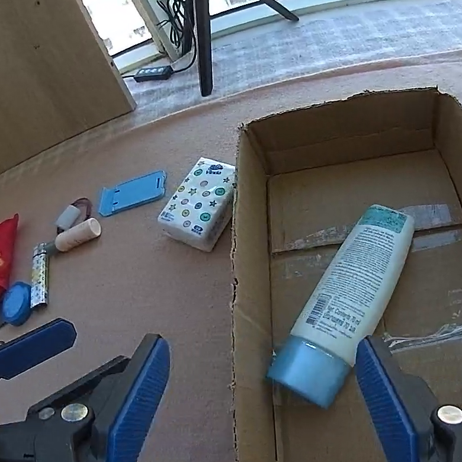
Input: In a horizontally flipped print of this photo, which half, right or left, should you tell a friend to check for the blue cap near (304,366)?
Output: left
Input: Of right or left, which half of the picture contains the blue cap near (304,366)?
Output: right
